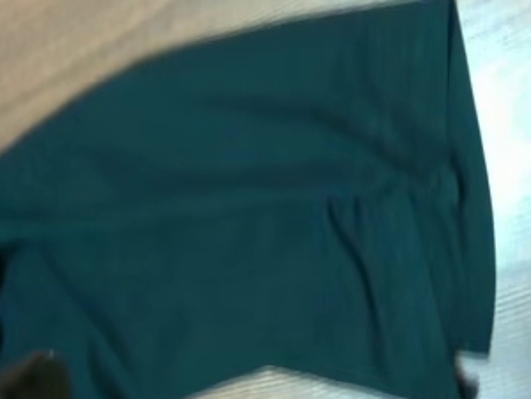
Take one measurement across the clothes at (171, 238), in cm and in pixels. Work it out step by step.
True size ≈ 27.5 cm
Edges: (136, 62), (202, 391)
Apparent size = √((202 − 136)² + (391 − 62)²) = 336 px
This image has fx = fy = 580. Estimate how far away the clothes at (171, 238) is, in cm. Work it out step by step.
Distance = focal length × true size ÷ apparent size = 580 × 27.5 ÷ 336 = 47.5 cm
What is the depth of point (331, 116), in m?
0.43
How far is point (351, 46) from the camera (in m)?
0.43
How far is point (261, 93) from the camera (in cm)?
45.0
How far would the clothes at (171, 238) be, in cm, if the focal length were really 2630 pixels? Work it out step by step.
Distance = focal length × true size ÷ apparent size = 2630 × 27.5 ÷ 336 = 215.3 cm
